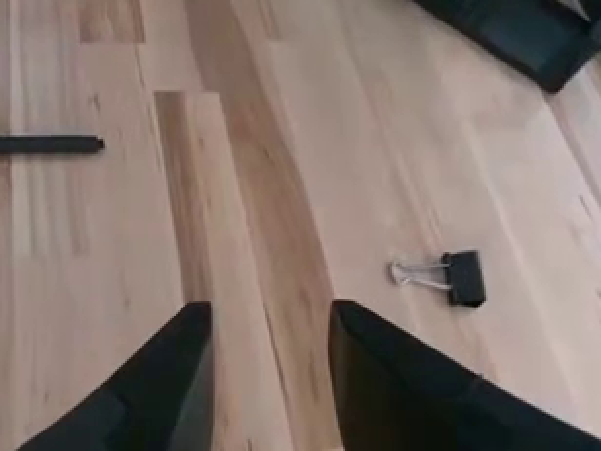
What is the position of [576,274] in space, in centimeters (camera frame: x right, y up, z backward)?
(17.8, -3.2, -44.1)

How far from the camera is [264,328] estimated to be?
0.342 m

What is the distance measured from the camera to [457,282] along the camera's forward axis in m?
0.393

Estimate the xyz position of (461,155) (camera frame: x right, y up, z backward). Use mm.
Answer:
(110, 49, -458)

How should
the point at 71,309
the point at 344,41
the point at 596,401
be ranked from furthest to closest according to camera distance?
1. the point at 344,41
2. the point at 596,401
3. the point at 71,309

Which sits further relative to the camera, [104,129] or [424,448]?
[104,129]

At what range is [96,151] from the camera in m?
0.354

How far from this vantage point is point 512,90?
0.512m

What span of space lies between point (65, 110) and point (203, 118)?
86mm

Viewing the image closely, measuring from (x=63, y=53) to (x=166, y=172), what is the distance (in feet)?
0.346

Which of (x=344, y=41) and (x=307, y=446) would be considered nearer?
(x=307, y=446)

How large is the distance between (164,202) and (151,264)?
0.040 metres

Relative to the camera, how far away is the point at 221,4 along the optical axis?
45.0 cm

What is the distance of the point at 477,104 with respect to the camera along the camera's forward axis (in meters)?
0.491

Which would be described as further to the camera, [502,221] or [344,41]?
[344,41]

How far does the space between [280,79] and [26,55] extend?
16.7 centimetres

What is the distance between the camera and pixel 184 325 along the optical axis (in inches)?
3.61

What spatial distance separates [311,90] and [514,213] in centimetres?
16.0

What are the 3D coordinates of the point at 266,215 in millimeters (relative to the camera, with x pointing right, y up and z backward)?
(-21, 6, -377)

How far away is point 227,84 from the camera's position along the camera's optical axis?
416 millimetres

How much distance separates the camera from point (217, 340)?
1.082 ft

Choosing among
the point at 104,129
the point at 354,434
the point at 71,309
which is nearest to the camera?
the point at 354,434

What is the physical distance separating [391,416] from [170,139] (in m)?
0.323
